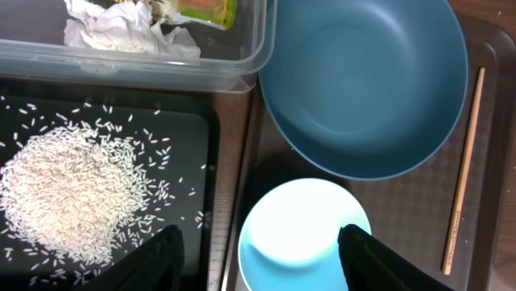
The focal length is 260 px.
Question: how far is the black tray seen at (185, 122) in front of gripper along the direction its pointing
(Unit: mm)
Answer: ~166 mm

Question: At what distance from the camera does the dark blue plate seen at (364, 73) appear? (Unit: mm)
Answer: ~281 mm

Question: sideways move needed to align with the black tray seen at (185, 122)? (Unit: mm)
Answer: left 71 mm

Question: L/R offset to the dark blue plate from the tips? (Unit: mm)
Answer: right 113 mm

